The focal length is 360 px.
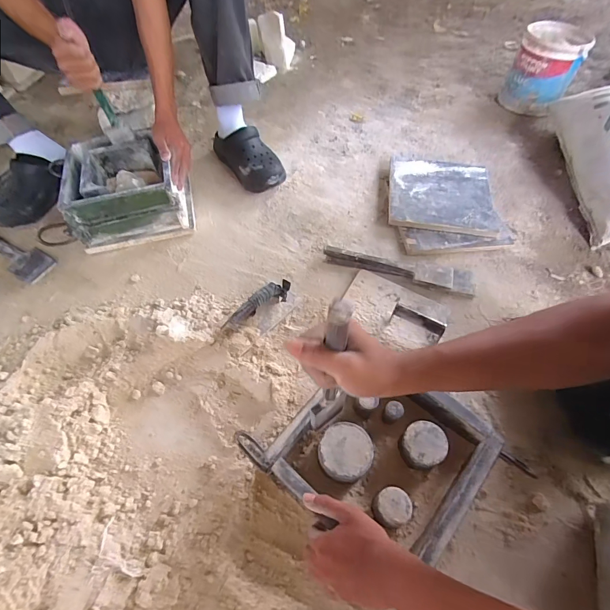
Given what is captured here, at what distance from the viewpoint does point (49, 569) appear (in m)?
0.478

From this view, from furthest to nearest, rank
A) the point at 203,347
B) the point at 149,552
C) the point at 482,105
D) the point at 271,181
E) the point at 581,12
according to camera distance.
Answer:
the point at 581,12 → the point at 482,105 → the point at 271,181 → the point at 203,347 → the point at 149,552

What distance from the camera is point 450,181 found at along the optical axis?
917 millimetres

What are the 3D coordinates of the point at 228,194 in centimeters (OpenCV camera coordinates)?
(-19.0, -27.5, 89.6)

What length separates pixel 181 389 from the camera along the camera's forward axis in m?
0.653

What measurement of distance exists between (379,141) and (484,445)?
2.783ft

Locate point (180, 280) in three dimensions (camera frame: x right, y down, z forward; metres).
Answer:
(-0.266, -0.053, 0.773)

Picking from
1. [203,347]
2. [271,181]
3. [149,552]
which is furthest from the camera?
[271,181]

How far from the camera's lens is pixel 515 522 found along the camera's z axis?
544mm

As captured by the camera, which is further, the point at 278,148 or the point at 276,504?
the point at 278,148

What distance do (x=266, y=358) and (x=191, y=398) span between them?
150 millimetres

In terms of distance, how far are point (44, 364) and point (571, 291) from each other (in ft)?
3.490

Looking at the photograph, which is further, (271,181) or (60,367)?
(271,181)

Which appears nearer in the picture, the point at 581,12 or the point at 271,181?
the point at 271,181

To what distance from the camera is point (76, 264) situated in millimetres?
795

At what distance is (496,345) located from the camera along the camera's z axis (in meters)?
0.355

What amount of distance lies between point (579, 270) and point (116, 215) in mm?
1010

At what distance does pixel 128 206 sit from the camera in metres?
0.738

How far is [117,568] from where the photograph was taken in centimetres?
48.1

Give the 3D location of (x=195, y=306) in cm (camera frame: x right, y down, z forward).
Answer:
(-22.3, 0.3, 73.1)

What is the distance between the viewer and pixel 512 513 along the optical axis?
550 mm

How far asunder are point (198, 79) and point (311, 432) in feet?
3.847

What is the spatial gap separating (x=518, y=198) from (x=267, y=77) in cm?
86.9
